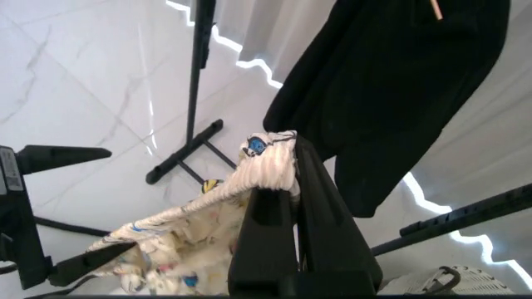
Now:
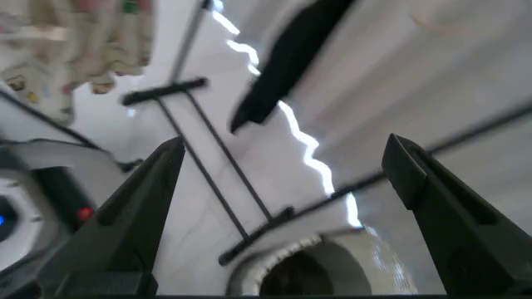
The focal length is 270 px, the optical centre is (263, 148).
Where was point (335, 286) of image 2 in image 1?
out of view
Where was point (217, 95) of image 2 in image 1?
[236, 131]
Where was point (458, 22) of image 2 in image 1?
out of view
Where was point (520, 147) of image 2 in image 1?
out of view
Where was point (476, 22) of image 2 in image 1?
out of view
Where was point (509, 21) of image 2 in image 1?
out of view
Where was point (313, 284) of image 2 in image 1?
out of view
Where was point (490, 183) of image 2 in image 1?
out of view
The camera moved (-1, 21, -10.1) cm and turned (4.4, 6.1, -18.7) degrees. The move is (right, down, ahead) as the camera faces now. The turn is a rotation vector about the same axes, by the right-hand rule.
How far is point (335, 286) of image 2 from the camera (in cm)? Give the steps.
In image 1: out of view, so can't triangulate
Depth ≈ 95.9 cm
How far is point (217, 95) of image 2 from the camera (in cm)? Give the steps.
In image 1: (236, 131)
Lens distortion: small
With the camera's turn undone = (236, 131) rotated by (-4.4, -6.1, 18.7) degrees = (211, 139)
Disparity in y = 139 − 95 = 44 px
Pixels from centre = 139 − 148 = -9 px
Depth = (focal length × move down − pixels from centre × move ahead) / disparity = (270 × 21 − (-9) × (-10.1)) / 44 = (5670 − 90.9) / 44 = 5579.1 / 44 = 126.8 cm
